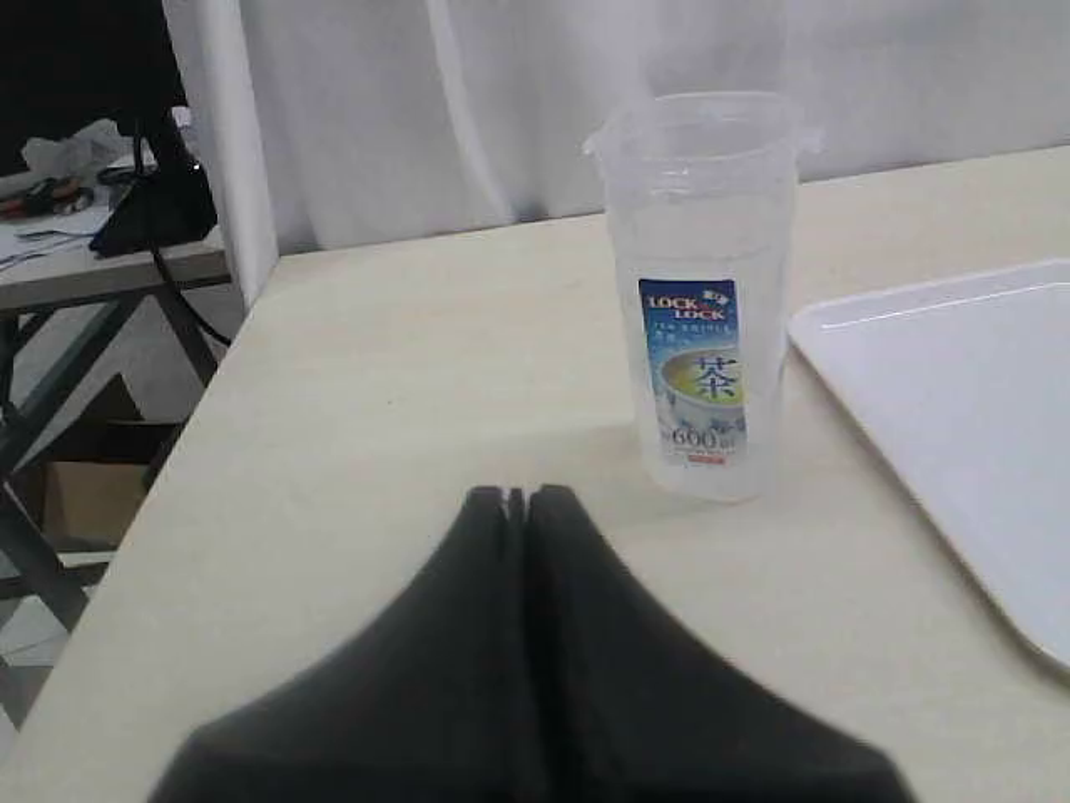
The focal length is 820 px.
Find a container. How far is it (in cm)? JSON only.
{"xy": [696, 168], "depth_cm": 28.9}
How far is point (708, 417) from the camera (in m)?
0.350
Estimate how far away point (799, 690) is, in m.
0.295
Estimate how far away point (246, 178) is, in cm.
61.4
